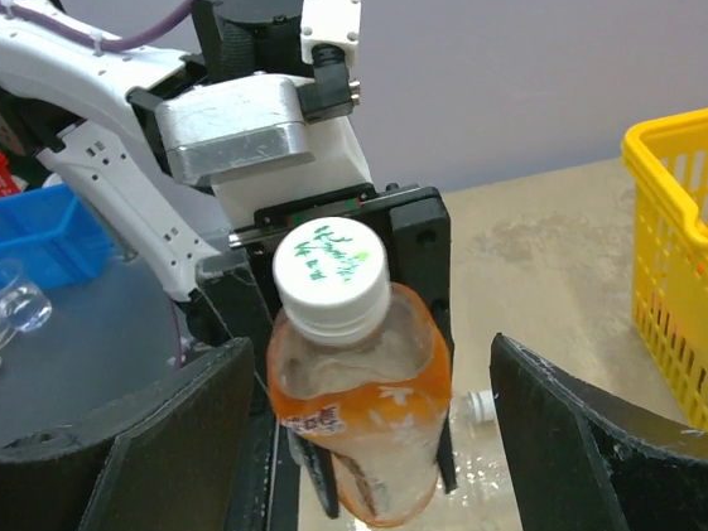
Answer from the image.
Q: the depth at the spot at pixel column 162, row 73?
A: roughly 31.4 cm
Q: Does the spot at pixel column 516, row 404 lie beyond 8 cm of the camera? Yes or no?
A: yes
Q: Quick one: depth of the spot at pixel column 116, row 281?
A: roughly 84.9 cm
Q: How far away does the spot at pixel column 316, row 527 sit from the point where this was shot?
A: roughly 48.5 cm
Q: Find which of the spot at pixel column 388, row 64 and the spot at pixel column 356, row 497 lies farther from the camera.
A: the spot at pixel column 388, row 64
